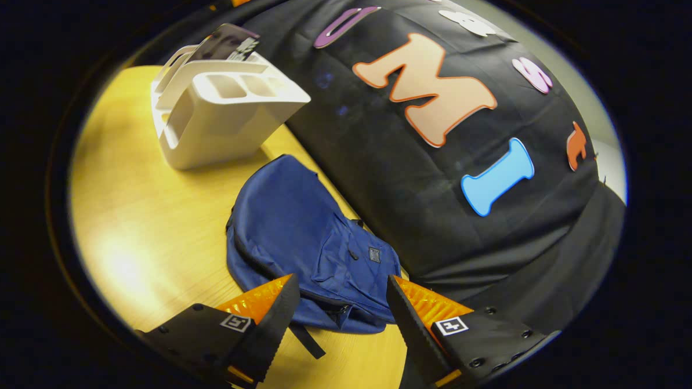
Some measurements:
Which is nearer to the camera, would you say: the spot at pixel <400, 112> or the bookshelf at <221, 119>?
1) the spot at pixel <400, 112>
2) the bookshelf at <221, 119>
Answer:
2) the bookshelf at <221, 119>
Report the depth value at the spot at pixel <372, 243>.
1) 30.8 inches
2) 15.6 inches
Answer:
2) 15.6 inches
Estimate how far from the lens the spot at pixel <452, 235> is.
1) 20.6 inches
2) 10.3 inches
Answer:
1) 20.6 inches
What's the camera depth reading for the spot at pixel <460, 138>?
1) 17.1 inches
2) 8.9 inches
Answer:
1) 17.1 inches
